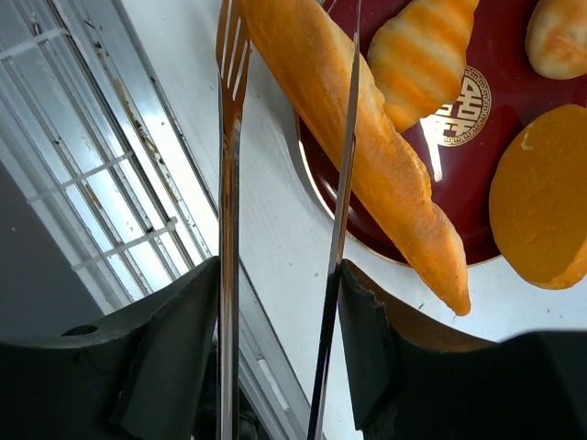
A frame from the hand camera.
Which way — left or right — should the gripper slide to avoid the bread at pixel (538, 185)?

Left

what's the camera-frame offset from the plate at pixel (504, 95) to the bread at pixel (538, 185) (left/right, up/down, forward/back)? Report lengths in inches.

Right 0.6 inches; down 3.4 inches; back 0.9 inches

